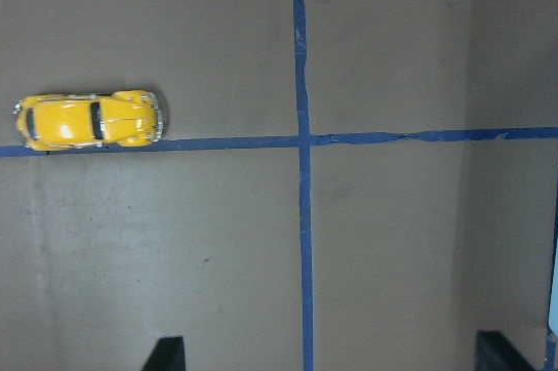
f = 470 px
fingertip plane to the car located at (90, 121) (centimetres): 24.7
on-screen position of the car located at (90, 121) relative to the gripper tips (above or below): above
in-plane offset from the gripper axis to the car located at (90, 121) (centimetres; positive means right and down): [-18.2, -7.9]
